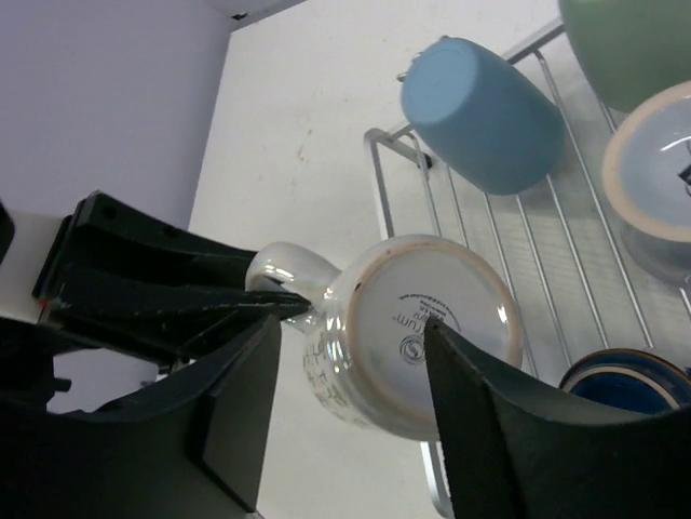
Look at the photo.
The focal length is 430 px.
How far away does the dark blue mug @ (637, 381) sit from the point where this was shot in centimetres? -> 17.8
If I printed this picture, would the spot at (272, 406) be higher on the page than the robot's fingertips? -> No
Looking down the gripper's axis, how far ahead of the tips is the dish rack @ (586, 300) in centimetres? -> 9.7
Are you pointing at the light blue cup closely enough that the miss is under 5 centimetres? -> No
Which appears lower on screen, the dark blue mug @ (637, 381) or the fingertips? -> The dark blue mug @ (637, 381)
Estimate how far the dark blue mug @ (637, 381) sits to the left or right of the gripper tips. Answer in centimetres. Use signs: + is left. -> -12.2
